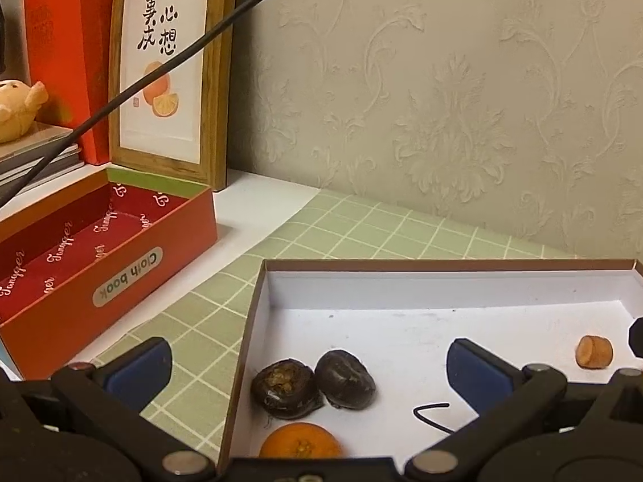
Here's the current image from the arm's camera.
the dark fruit at column 342, row 377 observed depth ... 23 cm
depth to the red box at column 41, row 282 ... 35 cm
estimated depth of the shallow white box at column 399, row 315 ... 31 cm
